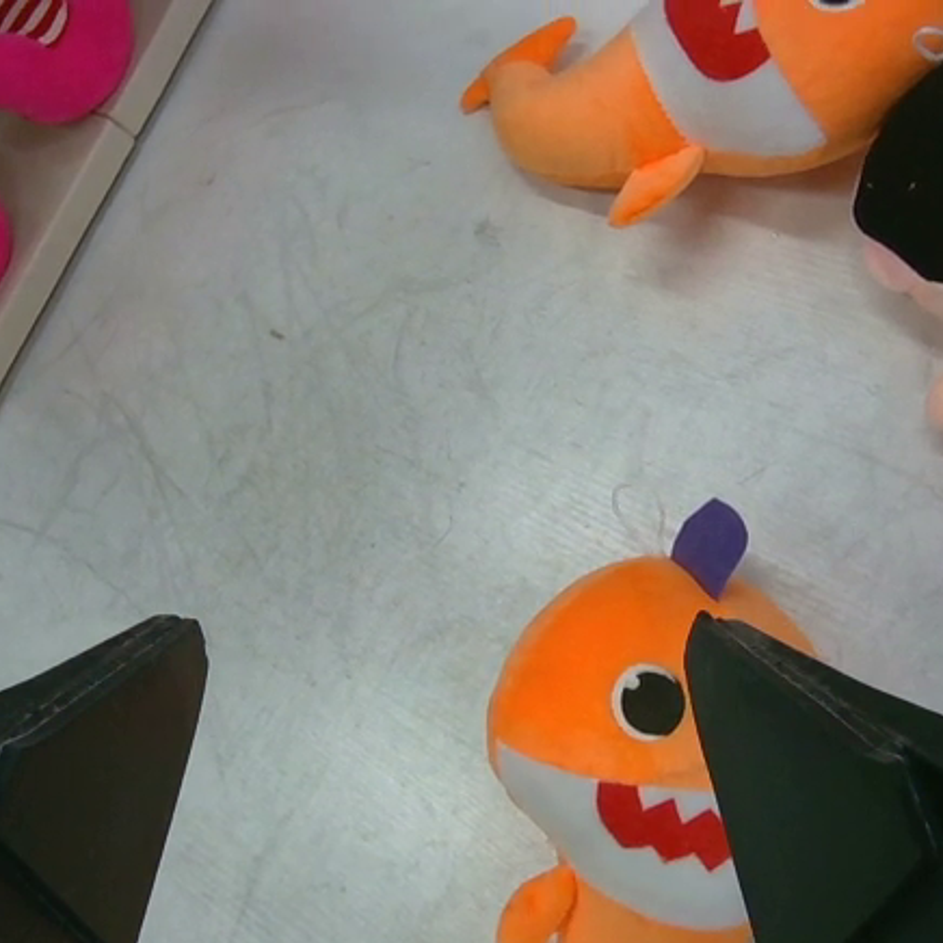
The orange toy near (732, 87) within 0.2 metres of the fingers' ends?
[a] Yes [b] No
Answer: [b]
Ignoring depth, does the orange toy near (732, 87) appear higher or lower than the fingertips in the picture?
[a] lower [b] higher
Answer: [b]
